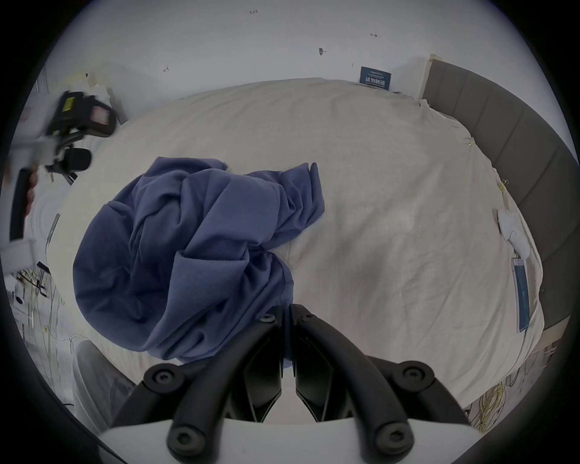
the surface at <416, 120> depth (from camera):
34.7 cm
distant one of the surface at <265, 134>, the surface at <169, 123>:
the surface at <169, 123>
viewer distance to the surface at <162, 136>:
35.9 cm
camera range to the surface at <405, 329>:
12.9 cm
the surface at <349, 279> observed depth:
16.1 cm
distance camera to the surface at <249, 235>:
13.3 cm
